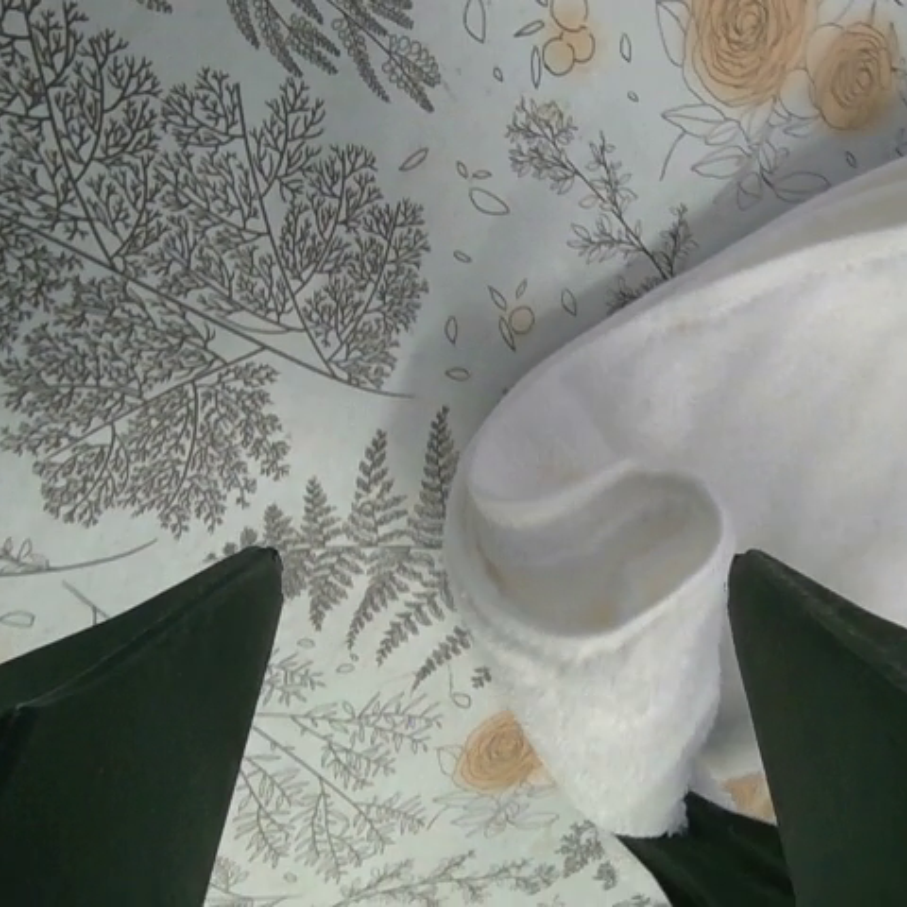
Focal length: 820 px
The off-center distance of the towel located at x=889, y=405 from the gripper centerline is 0.13 m to the right.
Counting only the direction the gripper points, the towel is ahead of the jaw tips by 0.11 m.
